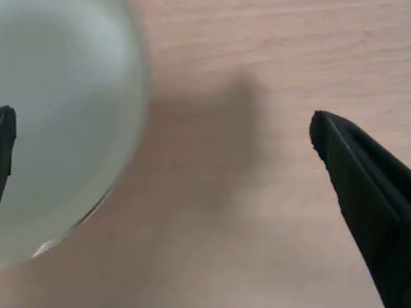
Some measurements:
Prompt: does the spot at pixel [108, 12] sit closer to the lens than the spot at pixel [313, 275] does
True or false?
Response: False

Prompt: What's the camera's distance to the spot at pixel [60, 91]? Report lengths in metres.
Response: Seen from the camera, the spot at pixel [60, 91] lies at a depth of 0.172m.

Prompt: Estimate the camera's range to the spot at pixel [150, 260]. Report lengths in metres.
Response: From the lens, the spot at pixel [150, 260] is about 0.155m away.

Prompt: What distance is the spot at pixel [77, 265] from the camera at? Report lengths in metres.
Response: The estimated depth of the spot at pixel [77, 265] from the camera is 0.155m.

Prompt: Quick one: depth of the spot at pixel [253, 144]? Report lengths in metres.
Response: From the look of it, the spot at pixel [253, 144] is 0.167m from the camera.

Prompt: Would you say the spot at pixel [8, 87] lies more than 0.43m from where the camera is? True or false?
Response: False

